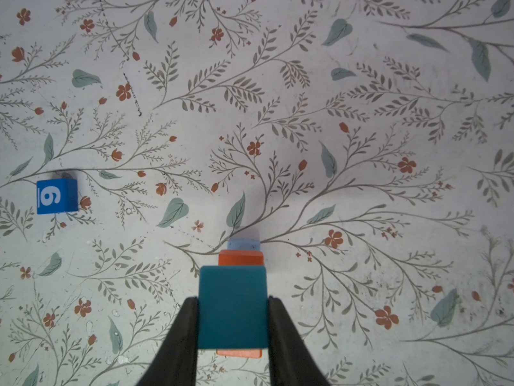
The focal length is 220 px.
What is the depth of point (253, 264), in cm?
13.8
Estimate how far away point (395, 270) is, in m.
0.190
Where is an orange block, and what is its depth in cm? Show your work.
Position in the image: (230, 258)
Opposite edges: (218, 257), (263, 257)
Size in the image = 263 - 218 = 45 px
True size ≈ 2.9 cm
Distance from the camera = focal length * true size / size in the image = 220 * 2.9 / 45 = 14.2 cm
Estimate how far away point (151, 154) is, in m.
0.212
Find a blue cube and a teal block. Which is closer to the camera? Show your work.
Blue cube: at (57, 192), depth ≈ 20.1 cm
Teal block: at (232, 286), depth ≈ 8.8 cm
Comparison: 8.8 < 20.1
Answer: teal block
